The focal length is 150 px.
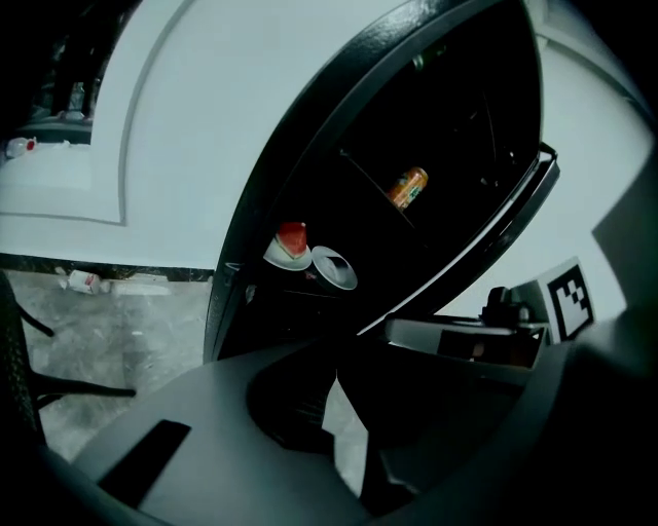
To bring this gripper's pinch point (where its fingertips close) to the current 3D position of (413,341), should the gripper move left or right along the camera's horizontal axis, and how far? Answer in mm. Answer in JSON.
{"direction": "right", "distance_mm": 58}

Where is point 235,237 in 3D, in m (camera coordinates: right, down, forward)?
(-0.069, -0.017, 0.100)

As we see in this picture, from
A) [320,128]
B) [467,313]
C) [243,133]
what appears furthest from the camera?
[467,313]

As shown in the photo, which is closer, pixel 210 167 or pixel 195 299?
pixel 210 167

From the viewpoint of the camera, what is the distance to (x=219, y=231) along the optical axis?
15.53 inches

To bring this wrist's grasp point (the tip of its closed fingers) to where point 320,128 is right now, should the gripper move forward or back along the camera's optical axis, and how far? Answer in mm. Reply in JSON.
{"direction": "back", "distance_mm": 40}

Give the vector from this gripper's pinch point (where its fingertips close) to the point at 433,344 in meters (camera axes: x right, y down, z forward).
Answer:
(0.069, 0.010, -0.013)

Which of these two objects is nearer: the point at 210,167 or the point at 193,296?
the point at 210,167

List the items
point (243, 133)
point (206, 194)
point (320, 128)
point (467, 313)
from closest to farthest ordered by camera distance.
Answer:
point (320, 128), point (243, 133), point (206, 194), point (467, 313)

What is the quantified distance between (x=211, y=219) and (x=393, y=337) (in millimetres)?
487

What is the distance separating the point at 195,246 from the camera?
15.37 inches

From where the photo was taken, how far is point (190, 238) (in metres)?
0.365

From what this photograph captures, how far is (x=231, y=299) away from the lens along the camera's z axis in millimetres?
143

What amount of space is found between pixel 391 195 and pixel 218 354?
1.581 feet

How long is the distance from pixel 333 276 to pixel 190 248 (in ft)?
1.489

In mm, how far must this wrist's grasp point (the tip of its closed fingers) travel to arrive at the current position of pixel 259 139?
396

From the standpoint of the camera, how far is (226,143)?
246 mm

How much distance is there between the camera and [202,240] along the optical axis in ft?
1.275

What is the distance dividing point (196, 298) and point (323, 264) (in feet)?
1.705

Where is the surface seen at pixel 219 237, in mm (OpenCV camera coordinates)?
(-342, -72, 409)

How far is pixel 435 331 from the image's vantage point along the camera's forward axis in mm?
96

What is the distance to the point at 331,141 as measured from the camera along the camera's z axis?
3.31 inches

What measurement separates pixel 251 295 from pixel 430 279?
0.348 metres

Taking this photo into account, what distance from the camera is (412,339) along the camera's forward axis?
0.356 ft

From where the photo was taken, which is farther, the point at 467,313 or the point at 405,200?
the point at 467,313

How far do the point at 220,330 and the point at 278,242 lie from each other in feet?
0.619

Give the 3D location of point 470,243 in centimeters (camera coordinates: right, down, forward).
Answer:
(27.3, -3.4, 24.5)
